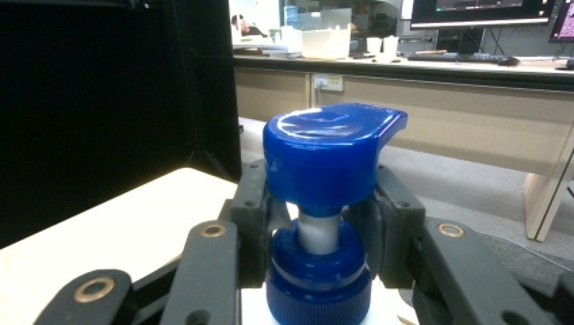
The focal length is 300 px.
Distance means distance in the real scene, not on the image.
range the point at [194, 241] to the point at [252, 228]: 1.5 centimetres
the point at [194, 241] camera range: 6.5 centimetres
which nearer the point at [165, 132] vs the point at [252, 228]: the point at [252, 228]
